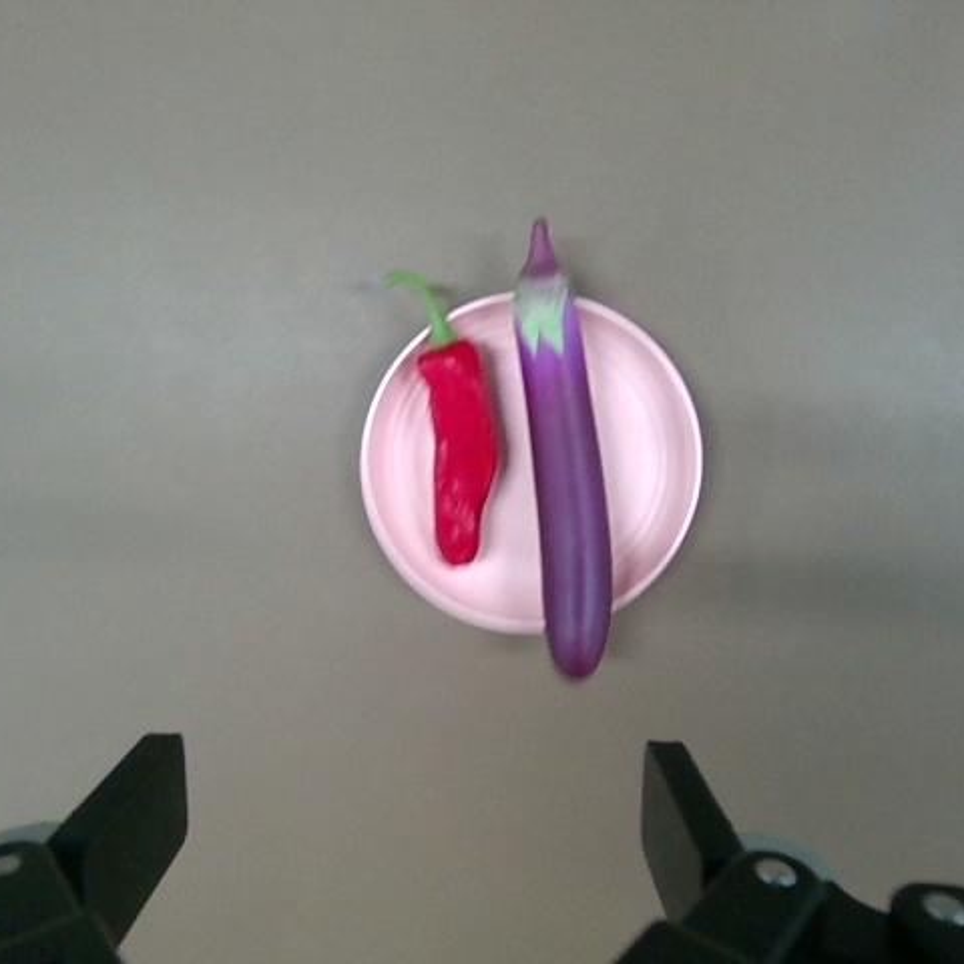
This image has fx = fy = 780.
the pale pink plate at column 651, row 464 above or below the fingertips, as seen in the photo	Above.
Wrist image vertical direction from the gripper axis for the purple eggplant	Up.
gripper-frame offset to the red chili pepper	Right 0.9 cm, up 5.9 cm and forward 28.5 cm.
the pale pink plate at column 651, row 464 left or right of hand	Right.
